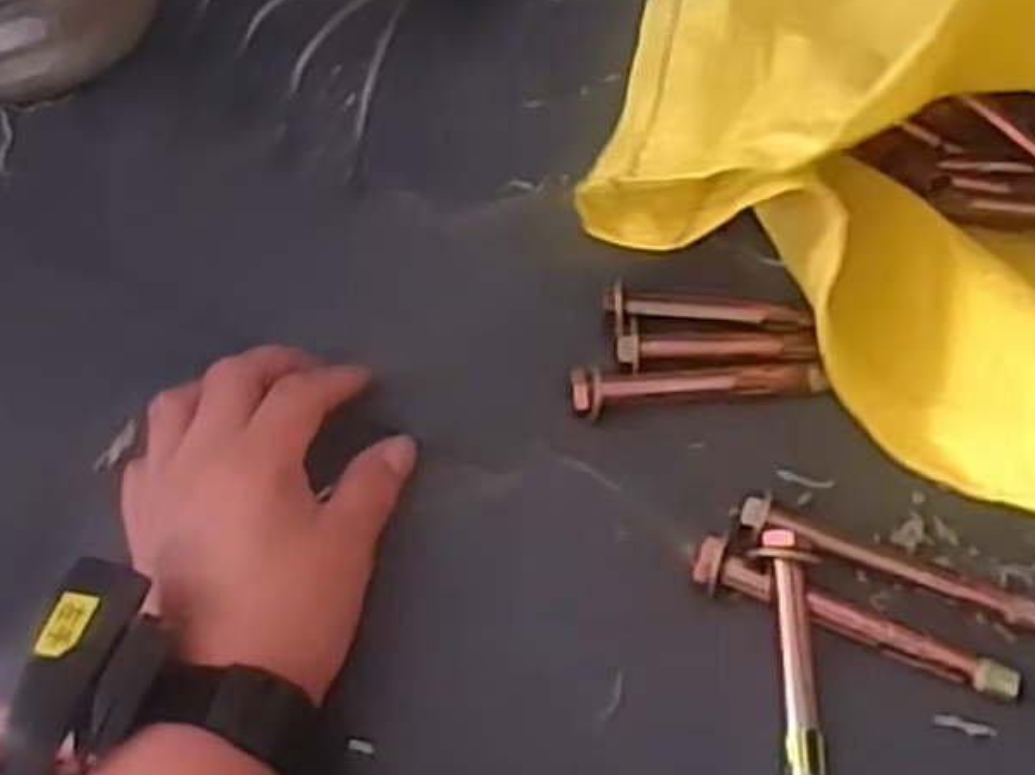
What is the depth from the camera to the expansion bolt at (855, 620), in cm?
41.6
